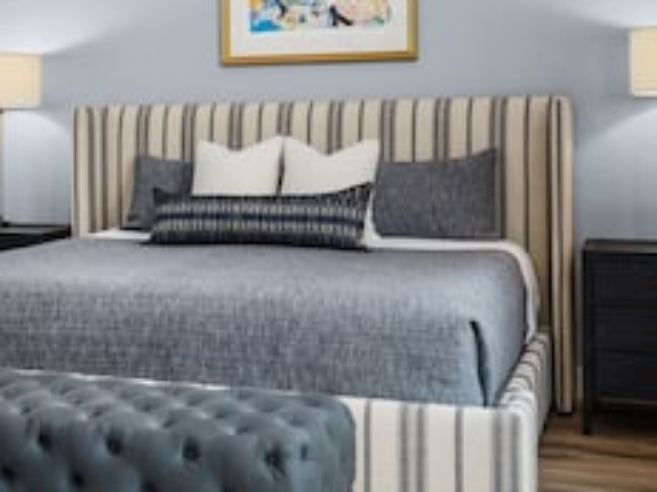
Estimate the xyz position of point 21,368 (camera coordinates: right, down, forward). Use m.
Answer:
(-0.86, 0.35, 3.32)

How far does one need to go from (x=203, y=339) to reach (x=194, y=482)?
662 mm

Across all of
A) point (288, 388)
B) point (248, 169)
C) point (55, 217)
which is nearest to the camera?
point (288, 388)

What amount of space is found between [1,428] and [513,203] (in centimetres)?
270

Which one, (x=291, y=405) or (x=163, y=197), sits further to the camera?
(x=163, y=197)

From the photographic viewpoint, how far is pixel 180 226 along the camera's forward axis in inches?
170

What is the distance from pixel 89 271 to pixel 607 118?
93.3 inches

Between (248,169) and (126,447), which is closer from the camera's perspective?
(126,447)

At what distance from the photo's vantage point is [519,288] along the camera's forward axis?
412 centimetres

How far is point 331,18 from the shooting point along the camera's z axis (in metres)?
5.21

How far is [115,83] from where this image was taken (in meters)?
5.50

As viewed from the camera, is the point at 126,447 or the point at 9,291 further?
the point at 9,291

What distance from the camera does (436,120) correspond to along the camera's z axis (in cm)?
494

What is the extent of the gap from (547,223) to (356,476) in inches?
80.5

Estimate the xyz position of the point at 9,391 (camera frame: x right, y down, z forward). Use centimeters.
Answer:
(-79, 36, 291)

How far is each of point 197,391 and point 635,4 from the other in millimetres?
2811

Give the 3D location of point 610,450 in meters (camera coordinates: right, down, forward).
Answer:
(0.93, 0.68, 4.33)

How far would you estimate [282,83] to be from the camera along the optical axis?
5.29 metres

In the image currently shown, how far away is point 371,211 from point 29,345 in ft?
5.56

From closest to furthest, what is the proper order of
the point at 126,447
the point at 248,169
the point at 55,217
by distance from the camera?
the point at 126,447
the point at 248,169
the point at 55,217

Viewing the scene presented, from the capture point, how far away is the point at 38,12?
5560 mm

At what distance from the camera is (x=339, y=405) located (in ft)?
9.64

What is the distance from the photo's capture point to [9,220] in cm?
565
